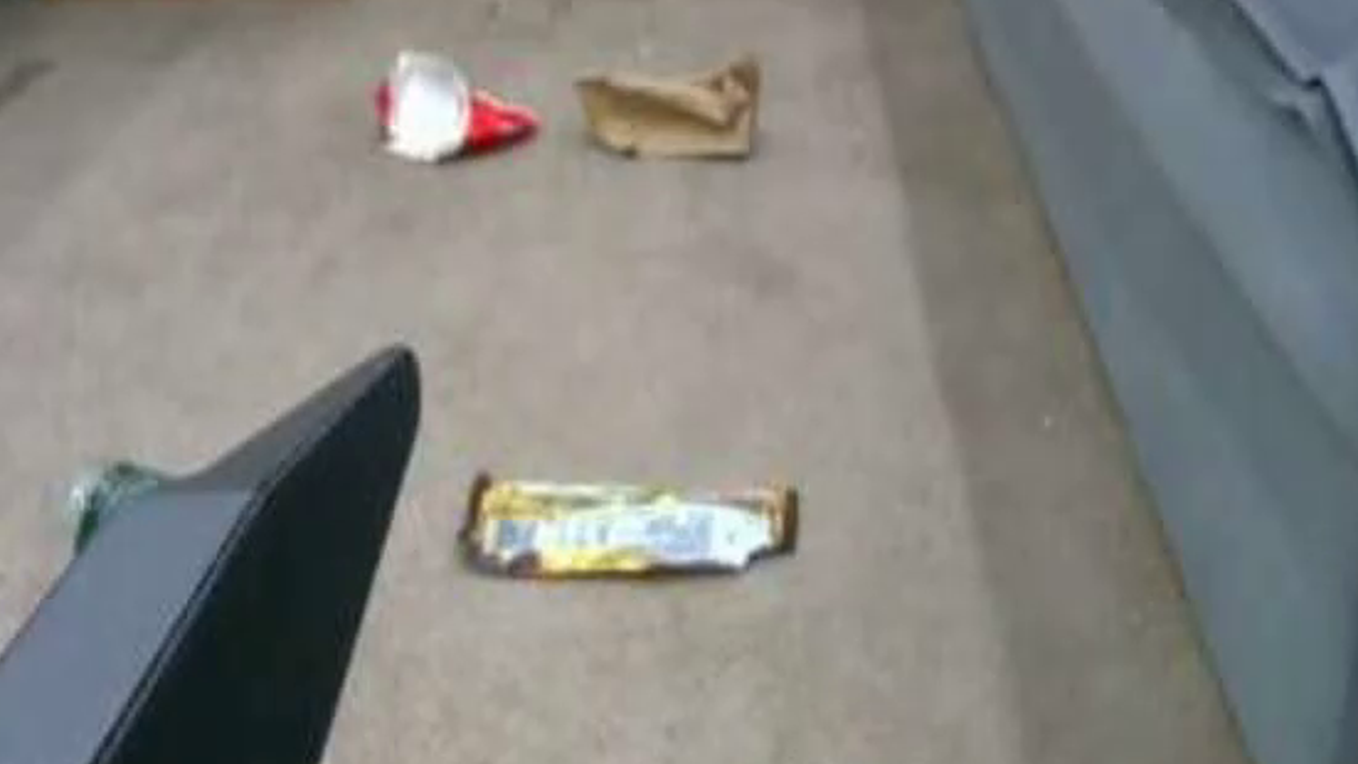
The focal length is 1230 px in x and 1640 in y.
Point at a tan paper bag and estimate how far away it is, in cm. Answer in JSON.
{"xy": [674, 109], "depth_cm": 119.8}
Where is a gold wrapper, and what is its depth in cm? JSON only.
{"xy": [629, 528], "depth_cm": 75.7}
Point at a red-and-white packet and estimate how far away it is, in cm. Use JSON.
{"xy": [447, 114], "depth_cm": 119.4}
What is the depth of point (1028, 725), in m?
0.645
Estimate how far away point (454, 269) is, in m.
1.022
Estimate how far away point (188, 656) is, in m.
0.077
